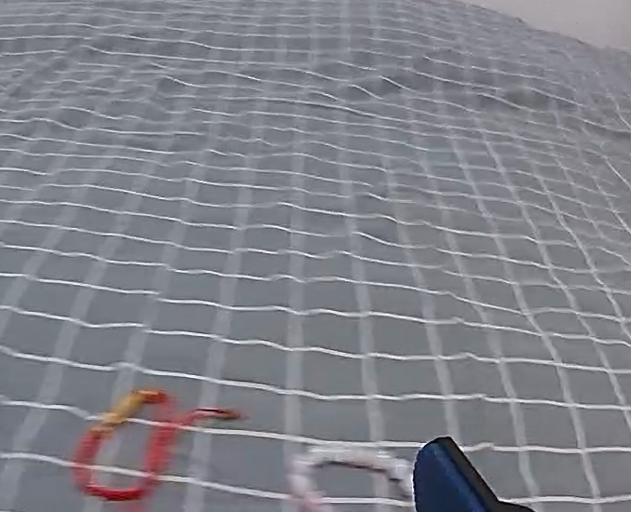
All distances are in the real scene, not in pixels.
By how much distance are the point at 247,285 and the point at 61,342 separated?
0.459ft

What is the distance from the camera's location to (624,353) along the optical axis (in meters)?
0.416

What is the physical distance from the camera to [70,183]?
0.508 m

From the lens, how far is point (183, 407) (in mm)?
311

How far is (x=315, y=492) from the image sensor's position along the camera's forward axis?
0.281m

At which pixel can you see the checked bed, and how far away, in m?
(267,201), 0.527 m

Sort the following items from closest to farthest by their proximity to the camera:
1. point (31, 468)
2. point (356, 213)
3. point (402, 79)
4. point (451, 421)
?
point (31, 468)
point (451, 421)
point (356, 213)
point (402, 79)

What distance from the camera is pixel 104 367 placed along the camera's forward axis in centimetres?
32.4

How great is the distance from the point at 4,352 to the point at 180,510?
15.8 centimetres

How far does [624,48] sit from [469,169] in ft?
2.589

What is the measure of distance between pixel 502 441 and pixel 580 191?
43.4 cm

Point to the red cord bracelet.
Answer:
[122, 473]

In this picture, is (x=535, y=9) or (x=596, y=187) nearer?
(x=596, y=187)

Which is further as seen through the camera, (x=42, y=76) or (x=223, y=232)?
(x=42, y=76)

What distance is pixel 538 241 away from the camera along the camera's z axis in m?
0.547

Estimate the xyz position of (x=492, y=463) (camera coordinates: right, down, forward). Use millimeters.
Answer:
(110, 119, 316)

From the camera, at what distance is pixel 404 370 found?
0.368m

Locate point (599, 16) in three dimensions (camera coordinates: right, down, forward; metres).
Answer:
(0.645, -0.514, 1.069)

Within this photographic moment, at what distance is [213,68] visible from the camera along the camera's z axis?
79.1cm
